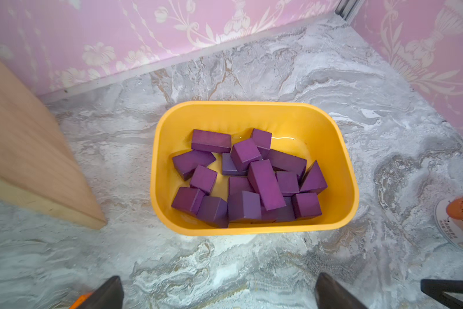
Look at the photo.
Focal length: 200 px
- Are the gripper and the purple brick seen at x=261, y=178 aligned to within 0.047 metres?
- no
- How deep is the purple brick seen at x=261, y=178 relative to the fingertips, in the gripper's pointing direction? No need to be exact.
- 0.17 metres
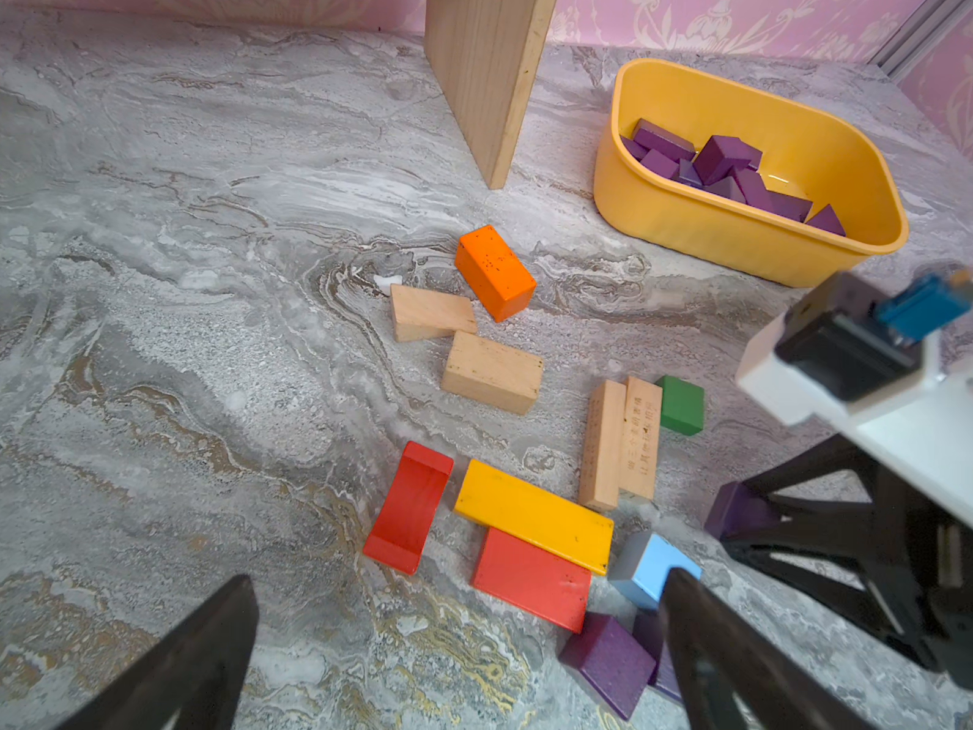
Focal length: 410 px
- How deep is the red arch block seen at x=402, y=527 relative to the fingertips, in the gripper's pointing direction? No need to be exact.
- 0.10 metres
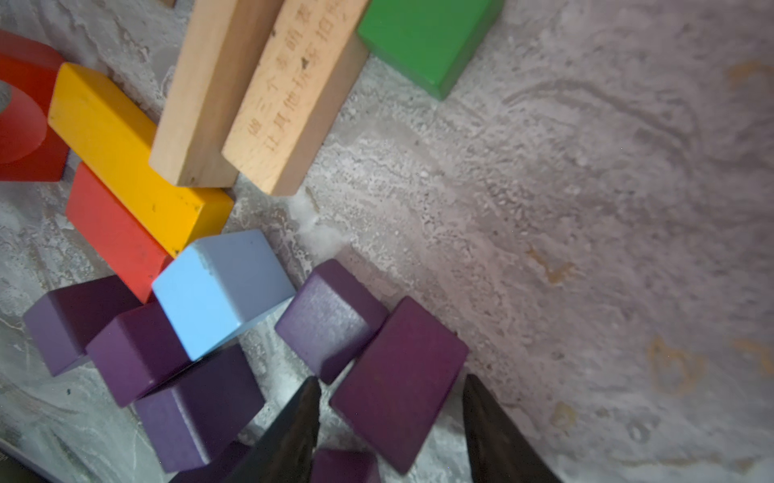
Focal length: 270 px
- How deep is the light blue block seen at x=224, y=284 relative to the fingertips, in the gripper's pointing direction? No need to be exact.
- 0.01 metres
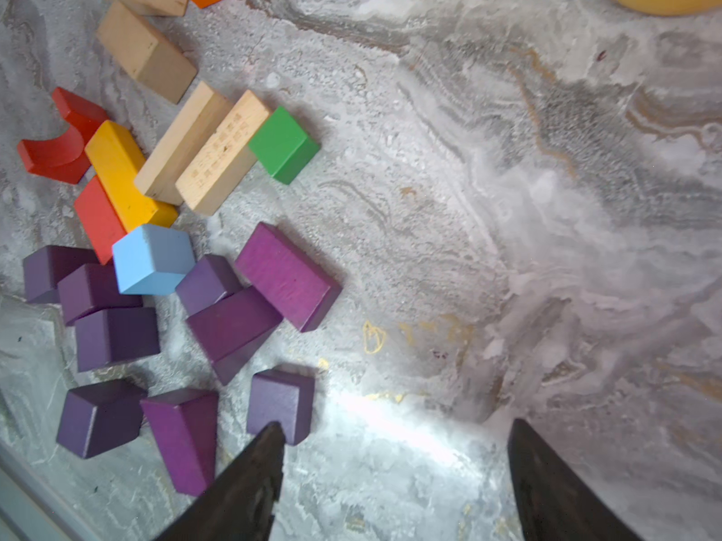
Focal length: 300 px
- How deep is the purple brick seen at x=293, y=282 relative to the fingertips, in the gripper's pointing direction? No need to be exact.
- 0.08 metres
